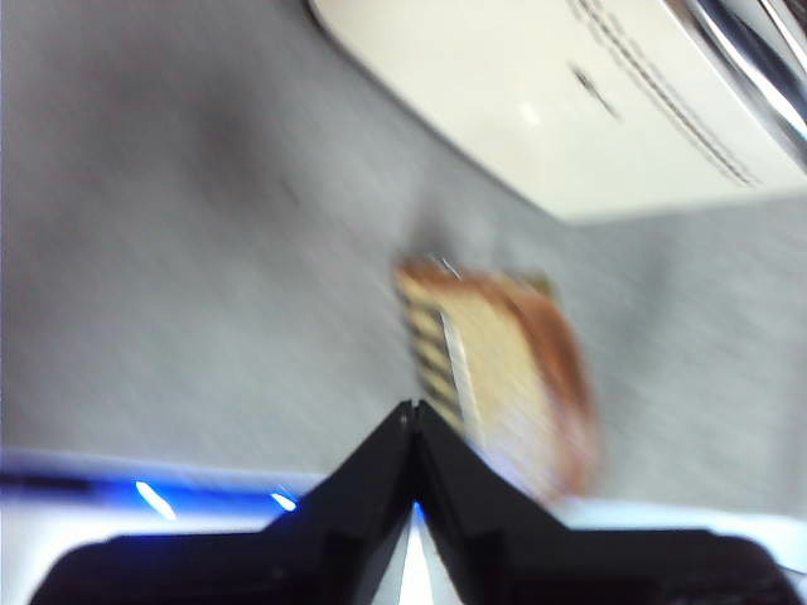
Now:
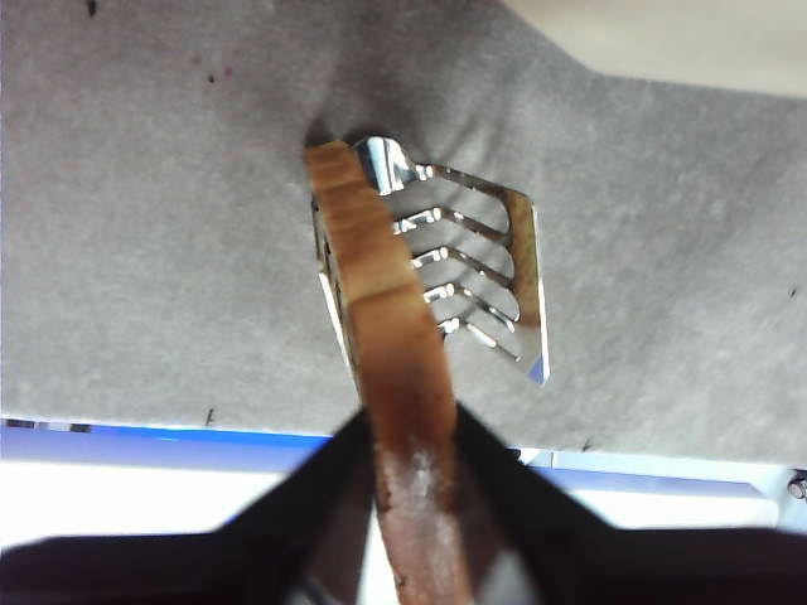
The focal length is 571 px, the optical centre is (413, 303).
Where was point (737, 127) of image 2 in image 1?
[639, 255]
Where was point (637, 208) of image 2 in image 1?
[592, 308]
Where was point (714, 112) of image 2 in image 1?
[624, 246]
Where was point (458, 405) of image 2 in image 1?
on the gripper
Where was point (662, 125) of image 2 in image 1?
[596, 253]
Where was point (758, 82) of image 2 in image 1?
[666, 199]
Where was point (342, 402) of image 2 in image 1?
hidden
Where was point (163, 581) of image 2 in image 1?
on the gripper
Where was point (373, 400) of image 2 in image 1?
moved
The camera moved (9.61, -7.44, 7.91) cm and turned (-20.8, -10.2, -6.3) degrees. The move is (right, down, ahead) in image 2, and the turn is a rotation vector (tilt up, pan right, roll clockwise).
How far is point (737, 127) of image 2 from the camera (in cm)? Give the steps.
Same point in image 1: (639, 255)
Lens distortion: small
Corrected for the turn = (639, 255) rotated by (20.8, 10.2, 6.3) degrees = (817, 51)
Shift in x = 817 − 737 = 80 px
Pixels from centre = 817 − 413 = 404 px
Depth = (focal length × move right − pixels from centre × move ahead) ÷ shift = (571 × 9.61 − 404 × 7.91) ÷ 80 = (5487.31 − 3195.64) ÷ 80 = 2291.67 ÷ 80 = 28.6 cm
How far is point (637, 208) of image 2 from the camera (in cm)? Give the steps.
Same point in image 1: (592, 308)
Lens distortion: small
Corrected for the turn = (592, 308) rotated by (20.8, 10.2, 6.3) degrees = (739, 113)
Shift in x = 739 − 637 = 102 px
Pixels from centre = 739 − 413 = 326 px
Depth = (focal length × move right − pixels from centre × move ahead) ÷ shift = (571 × 9.61 − 326 × 7.91) ÷ 102 = (5487.31 − 2578.66) ÷ 102 = 2908.65 ÷ 102 = 28.5 cm
